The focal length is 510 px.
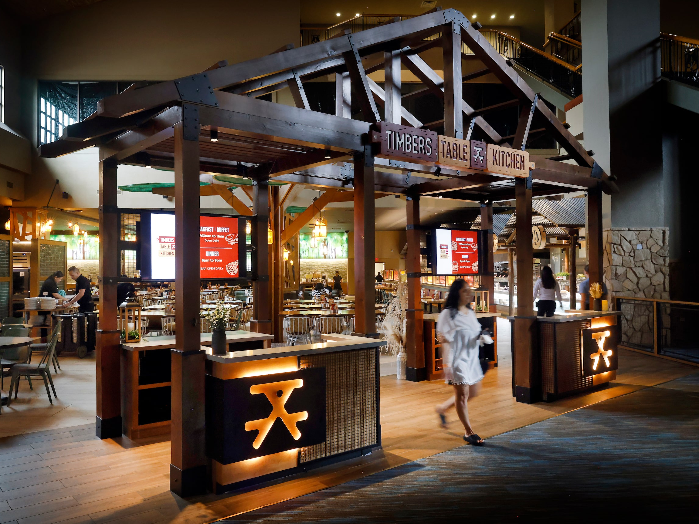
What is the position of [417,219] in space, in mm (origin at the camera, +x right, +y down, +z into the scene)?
(1081, -678, 8110)

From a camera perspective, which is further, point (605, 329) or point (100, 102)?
point (605, 329)

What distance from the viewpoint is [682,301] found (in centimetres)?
886

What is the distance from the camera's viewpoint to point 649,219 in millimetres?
10879

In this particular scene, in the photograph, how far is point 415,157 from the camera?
5129 millimetres

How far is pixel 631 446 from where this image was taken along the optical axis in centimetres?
482

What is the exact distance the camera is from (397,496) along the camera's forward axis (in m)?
3.72

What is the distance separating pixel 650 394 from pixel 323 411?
4.89 meters

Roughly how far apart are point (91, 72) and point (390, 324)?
1119 cm

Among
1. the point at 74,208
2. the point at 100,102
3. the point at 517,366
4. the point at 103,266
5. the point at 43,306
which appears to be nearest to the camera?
the point at 100,102

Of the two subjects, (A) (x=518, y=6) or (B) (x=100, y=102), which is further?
(A) (x=518, y=6)

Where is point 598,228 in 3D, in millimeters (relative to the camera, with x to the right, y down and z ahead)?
(3688, -506, 7660)

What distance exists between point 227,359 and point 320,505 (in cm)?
122

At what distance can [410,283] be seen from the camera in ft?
25.6

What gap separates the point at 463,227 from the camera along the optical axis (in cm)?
2048

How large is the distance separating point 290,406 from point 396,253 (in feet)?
61.9

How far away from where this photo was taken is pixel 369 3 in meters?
16.7

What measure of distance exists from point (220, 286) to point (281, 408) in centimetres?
1618

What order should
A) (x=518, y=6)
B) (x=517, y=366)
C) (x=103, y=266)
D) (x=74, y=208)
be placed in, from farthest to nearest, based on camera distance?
1. (x=518, y=6)
2. (x=74, y=208)
3. (x=517, y=366)
4. (x=103, y=266)

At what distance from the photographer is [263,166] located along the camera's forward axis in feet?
19.6

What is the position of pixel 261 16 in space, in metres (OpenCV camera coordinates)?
(-2.43, -6.77, 13.78)

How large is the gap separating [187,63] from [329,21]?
6.16 m

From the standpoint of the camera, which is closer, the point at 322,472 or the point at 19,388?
the point at 322,472
